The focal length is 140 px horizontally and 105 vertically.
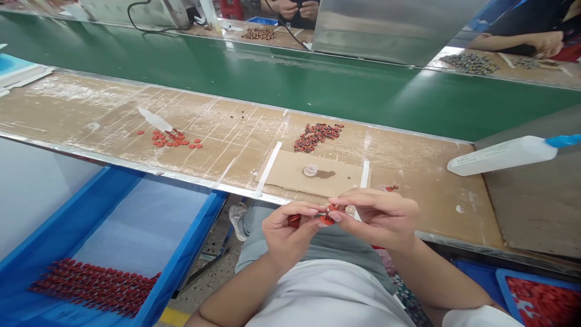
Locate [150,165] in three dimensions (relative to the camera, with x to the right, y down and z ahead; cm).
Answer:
(-39.5, -0.8, 41.2)

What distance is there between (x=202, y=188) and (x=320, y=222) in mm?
591

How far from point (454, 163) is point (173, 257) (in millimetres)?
879

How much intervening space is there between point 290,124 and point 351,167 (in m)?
0.28

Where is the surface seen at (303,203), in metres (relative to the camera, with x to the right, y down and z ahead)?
(0.024, 0.066, 0.195)

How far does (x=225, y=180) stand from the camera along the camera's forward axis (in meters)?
0.39

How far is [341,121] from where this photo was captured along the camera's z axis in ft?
1.65

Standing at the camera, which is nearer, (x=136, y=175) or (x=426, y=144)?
(x=426, y=144)

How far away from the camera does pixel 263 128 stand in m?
0.48

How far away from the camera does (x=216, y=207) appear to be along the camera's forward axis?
0.56 metres

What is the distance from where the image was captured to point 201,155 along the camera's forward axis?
42.5cm

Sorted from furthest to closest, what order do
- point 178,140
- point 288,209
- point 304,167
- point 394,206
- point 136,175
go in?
1. point 136,175
2. point 178,140
3. point 304,167
4. point 288,209
5. point 394,206

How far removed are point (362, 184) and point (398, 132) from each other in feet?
0.98

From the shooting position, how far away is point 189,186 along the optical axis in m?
0.61

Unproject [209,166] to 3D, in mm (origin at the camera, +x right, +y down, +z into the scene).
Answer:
(-219, -1, 407)

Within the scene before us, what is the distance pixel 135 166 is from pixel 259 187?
14.78 inches

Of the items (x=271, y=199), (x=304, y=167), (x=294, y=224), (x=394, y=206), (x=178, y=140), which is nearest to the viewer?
(x=394, y=206)

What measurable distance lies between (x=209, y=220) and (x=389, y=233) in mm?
580

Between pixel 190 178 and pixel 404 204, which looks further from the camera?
pixel 190 178

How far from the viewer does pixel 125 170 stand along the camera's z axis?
61.3 centimetres

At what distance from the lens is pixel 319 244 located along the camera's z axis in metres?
0.40

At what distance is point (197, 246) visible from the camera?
0.50 m

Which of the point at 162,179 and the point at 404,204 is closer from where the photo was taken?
the point at 404,204
